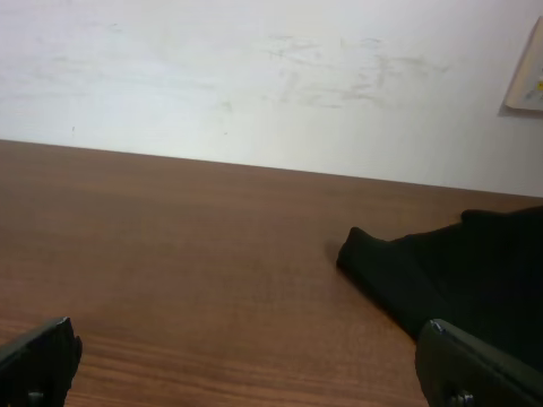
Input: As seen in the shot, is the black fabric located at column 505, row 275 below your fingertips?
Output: no
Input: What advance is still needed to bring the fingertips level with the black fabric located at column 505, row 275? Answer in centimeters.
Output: 26.8 cm
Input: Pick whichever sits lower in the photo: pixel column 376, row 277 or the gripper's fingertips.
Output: the gripper's fingertips
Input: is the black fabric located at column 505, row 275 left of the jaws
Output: no
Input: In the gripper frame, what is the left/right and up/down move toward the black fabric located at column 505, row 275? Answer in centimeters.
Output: right by 28.8 cm / down by 17.3 cm
